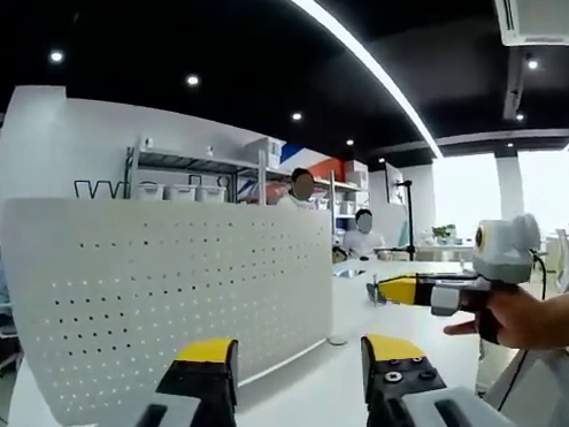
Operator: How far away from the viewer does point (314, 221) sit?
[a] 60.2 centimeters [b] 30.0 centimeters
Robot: a
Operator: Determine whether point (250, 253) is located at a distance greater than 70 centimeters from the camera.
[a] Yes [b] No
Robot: b
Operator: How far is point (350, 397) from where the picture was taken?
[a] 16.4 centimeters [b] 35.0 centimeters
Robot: b
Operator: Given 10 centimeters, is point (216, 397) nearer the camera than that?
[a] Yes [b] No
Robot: a
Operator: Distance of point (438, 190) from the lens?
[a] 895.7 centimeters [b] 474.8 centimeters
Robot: b
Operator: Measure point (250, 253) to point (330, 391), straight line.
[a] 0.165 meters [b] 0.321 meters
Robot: b
